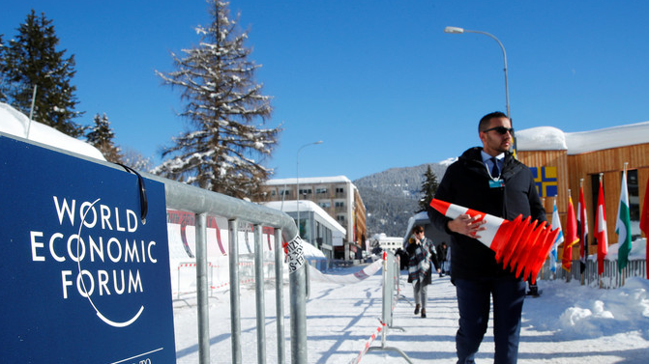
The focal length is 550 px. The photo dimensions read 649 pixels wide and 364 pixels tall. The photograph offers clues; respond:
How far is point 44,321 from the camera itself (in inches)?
42.6

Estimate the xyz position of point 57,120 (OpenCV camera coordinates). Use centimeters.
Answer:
(-1834, -425, 3783)

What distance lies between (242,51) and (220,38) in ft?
4.72

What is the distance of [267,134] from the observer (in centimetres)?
3121

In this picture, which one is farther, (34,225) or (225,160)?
(225,160)

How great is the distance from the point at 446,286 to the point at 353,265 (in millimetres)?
46431

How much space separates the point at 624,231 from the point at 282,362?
1118cm

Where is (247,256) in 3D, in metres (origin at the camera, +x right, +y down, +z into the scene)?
(-0.41, 0.39, 2.90)

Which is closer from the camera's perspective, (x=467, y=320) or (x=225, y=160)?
(x=467, y=320)

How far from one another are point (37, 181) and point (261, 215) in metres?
1.35

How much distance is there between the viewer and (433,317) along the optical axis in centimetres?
1049

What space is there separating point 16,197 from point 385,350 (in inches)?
233

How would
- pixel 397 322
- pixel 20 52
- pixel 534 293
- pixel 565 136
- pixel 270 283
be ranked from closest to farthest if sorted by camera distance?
pixel 270 283, pixel 397 322, pixel 534 293, pixel 565 136, pixel 20 52

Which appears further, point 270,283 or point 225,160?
point 225,160

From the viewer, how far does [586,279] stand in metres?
14.4

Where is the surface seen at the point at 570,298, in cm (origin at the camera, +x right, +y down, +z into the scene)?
(532, 253, 1187)

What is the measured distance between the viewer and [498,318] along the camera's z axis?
3692 mm

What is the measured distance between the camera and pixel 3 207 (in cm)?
103

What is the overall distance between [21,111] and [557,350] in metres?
27.5

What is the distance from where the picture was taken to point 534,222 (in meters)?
3.60

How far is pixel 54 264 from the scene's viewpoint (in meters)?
1.13

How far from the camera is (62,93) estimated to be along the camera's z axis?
128 ft

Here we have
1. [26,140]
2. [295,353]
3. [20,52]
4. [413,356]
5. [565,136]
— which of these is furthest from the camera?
[20,52]
